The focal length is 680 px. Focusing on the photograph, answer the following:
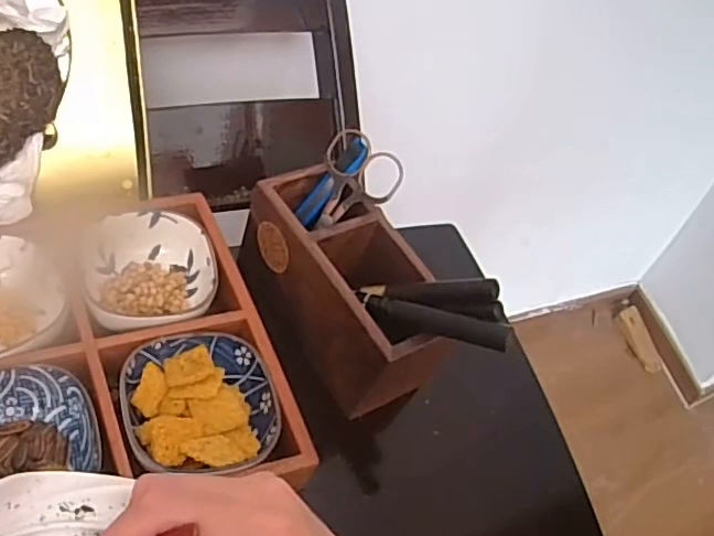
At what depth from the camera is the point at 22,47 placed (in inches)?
16.34

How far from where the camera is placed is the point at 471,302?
414mm

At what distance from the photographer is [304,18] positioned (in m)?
0.59

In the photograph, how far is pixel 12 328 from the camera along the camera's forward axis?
407 millimetres

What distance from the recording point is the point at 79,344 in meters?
0.39

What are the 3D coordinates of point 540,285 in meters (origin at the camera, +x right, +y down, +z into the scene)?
(0.477, 0.032, 1.695)

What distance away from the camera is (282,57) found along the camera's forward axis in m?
0.69

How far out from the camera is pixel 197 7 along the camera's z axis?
0.53m

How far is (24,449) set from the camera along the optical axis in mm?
352

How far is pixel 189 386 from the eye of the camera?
0.40 metres
